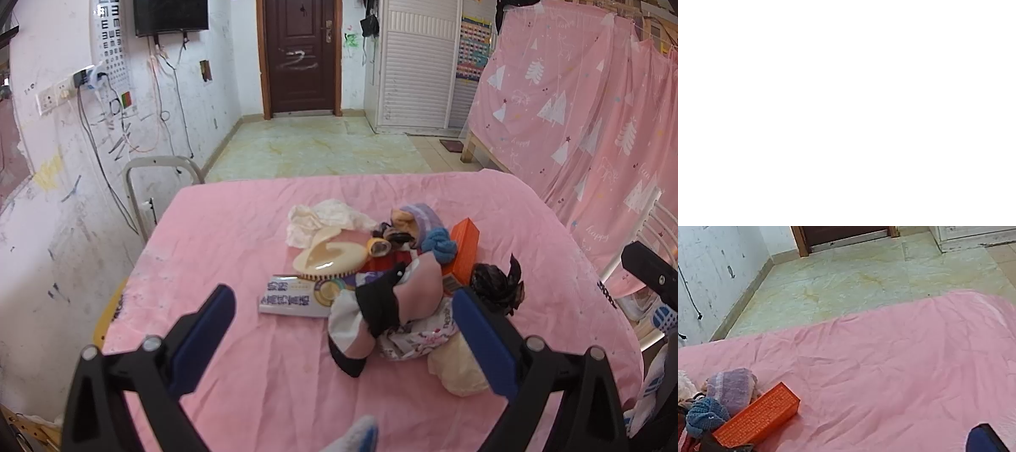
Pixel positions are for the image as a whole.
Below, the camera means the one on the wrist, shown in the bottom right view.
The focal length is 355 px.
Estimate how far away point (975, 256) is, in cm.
219.2
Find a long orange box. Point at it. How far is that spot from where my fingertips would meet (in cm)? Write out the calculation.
Where the fingertips would meet: pixel (817, 429), depth: about 12.9 cm
Long orange box: pixel (759, 415), depth: about 27.3 cm
Ahead = object depth - fingertip depth = 27.3 - 12.9 = 14.4 cm
Right of the fingertips: about -4.5 cm
Down from the fingertips: about 2.9 cm
Distance = sqrt(ahead^2 + right^2 + down^2) = sqrt(14.4^2 + (-4.5)^2 + 2.9^2) = 15.4 cm
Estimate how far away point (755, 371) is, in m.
0.369
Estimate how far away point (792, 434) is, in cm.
27.4
